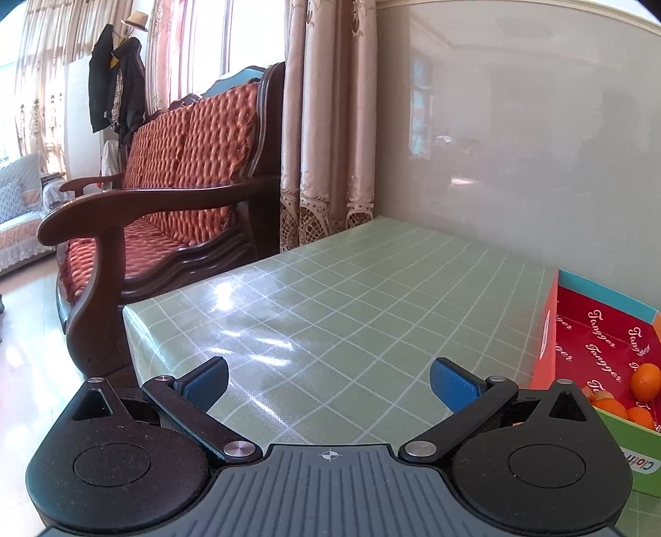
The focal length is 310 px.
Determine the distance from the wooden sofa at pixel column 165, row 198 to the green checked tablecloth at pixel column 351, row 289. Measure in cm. roughly 42 centimetres
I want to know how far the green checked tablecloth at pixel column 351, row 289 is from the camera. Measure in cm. roughly 36 centimetres
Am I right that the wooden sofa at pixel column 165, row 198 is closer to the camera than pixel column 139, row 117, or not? yep
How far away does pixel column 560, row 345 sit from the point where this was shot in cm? roughly 26 centimetres
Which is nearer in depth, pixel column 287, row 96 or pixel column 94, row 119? pixel column 287, row 96
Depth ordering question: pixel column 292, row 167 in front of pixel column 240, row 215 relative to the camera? yep
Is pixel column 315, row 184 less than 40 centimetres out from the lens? nope
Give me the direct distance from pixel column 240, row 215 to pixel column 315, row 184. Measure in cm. roughly 23 centimetres
